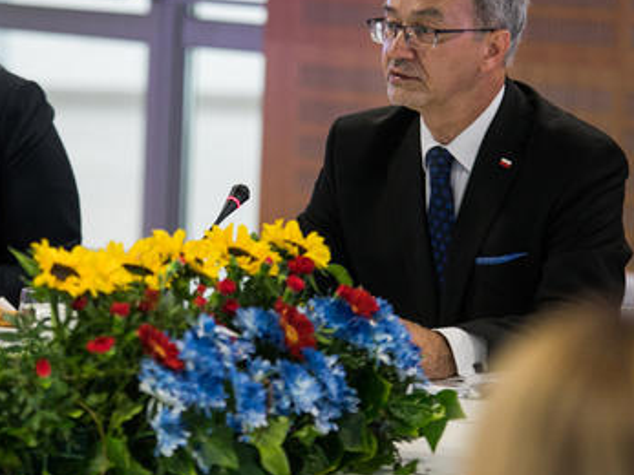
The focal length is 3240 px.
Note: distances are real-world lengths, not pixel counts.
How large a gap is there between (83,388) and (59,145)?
11.5 ft

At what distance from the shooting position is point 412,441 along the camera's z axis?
437 cm

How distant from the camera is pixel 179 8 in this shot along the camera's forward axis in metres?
12.8

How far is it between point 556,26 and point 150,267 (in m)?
6.39

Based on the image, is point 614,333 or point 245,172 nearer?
point 614,333

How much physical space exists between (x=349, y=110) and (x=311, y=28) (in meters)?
0.33

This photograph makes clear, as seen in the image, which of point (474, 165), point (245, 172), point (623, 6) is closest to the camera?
point (474, 165)

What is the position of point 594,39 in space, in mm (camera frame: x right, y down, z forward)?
(869, -621, 10183)

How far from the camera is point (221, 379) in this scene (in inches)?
149

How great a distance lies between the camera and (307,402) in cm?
394

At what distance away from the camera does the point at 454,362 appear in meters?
5.40

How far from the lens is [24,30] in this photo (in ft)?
45.0

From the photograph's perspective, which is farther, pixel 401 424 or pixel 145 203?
pixel 145 203

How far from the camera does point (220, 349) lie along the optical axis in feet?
12.6

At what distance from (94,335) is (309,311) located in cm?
54

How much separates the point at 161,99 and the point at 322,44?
1.72 metres

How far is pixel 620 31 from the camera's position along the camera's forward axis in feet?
33.1

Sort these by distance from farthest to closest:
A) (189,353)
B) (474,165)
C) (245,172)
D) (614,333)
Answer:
(245,172) > (474,165) > (189,353) > (614,333)

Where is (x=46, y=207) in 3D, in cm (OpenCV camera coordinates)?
(-59, -7, 706)

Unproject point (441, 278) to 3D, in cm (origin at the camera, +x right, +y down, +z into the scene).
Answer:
(23, 8, 612)

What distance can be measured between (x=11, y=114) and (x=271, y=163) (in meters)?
4.37

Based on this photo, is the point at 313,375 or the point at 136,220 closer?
the point at 313,375

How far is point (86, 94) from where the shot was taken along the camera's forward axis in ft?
43.7
